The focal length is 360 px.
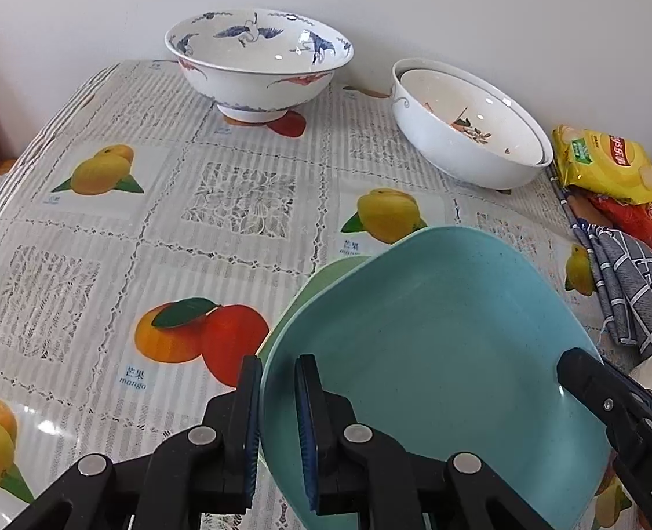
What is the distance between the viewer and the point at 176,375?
0.186 m

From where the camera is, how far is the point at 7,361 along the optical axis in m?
0.154

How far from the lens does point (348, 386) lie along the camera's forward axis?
13.6cm

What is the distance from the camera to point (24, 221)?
210mm

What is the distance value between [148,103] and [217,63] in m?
0.088

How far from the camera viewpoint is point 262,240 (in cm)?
25.0

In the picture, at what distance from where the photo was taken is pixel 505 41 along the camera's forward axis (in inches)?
14.27

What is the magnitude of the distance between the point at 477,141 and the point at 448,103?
6.0 centimetres

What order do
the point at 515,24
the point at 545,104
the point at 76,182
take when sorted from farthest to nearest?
the point at 545,104 → the point at 515,24 → the point at 76,182

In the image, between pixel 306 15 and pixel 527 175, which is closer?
pixel 527 175

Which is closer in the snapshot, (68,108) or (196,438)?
(196,438)

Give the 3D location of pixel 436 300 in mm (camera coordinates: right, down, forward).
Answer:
(52, 16, 161)

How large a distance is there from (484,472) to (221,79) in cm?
29.4

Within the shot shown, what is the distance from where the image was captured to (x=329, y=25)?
36.5cm

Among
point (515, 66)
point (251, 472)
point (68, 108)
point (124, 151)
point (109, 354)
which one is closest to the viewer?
point (251, 472)

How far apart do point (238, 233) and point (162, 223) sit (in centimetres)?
5.7

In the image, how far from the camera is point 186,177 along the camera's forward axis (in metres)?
0.269

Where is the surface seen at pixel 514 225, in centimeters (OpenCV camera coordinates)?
(19.2, -4.0, 32.5)

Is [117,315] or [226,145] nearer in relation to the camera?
[117,315]

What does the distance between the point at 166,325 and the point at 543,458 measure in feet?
0.739

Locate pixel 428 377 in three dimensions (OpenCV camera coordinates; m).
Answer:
(0.046, 0.049, 0.148)

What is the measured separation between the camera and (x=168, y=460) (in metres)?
0.063

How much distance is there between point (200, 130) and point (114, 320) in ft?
0.658
